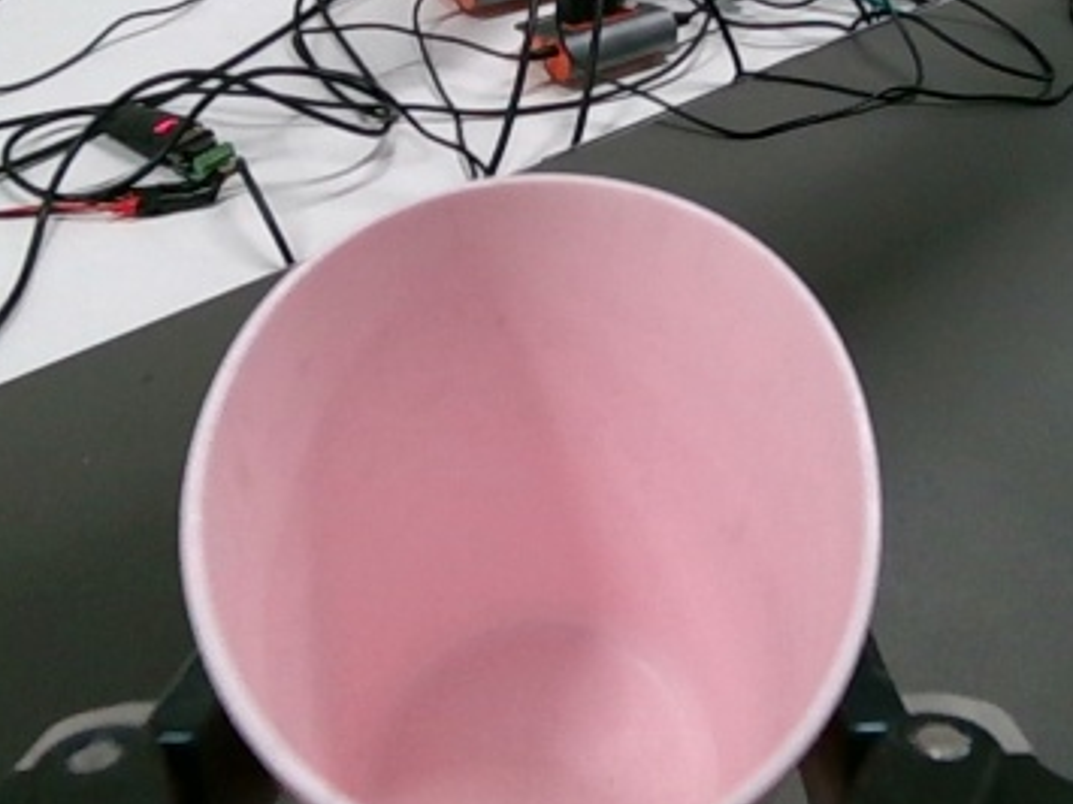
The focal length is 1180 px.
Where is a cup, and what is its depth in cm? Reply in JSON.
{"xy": [539, 500], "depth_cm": 17.5}
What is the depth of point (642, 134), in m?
0.72
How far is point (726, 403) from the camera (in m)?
0.15
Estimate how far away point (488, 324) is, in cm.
15.3
